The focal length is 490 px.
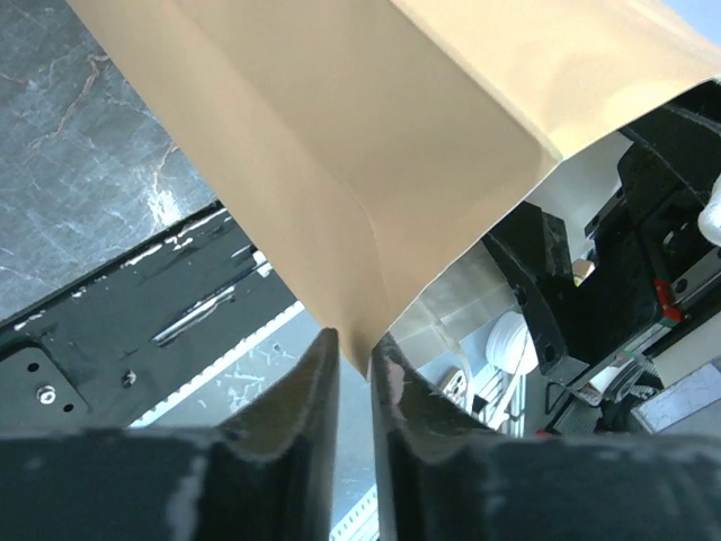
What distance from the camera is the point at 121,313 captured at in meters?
0.331

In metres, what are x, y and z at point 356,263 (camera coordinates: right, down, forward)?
(-0.001, -0.002, 0.141)

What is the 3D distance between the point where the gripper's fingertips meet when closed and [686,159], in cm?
13.1

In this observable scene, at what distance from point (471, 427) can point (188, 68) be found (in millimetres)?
146

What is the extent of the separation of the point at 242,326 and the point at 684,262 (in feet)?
1.036

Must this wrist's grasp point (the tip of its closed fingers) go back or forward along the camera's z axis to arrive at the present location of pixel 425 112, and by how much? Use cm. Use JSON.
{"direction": "back", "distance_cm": 2.6}

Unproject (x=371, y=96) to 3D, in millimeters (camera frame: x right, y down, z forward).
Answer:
(3, -46, 128)

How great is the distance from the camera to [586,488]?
3.1cm

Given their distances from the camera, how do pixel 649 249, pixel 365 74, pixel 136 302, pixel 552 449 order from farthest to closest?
1. pixel 136 302
2. pixel 649 249
3. pixel 365 74
4. pixel 552 449

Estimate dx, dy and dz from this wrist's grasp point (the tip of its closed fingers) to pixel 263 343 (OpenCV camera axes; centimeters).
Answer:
(-8.4, 4.5, 28.0)

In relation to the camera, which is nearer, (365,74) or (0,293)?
(365,74)

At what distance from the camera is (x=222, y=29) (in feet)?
0.483

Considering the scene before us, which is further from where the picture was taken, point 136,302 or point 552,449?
point 136,302

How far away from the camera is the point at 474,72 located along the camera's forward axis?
116 mm

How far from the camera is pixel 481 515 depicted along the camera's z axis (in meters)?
0.030

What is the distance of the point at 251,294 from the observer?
40.2 cm

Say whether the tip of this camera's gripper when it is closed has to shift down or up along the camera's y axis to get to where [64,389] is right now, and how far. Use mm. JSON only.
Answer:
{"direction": "down", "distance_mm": 59}

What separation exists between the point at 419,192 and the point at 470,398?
0.689 metres

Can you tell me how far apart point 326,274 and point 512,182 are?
60mm

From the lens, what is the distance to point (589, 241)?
0.257m

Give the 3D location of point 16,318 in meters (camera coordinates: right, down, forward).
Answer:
(-0.206, 0.029, 0.288)

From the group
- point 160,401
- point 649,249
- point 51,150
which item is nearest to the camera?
point 649,249

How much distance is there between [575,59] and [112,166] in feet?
0.896

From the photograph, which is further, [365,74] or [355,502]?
[355,502]

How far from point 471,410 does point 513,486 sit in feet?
2.591

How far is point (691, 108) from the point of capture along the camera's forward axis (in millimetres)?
184

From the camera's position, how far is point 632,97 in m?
0.115
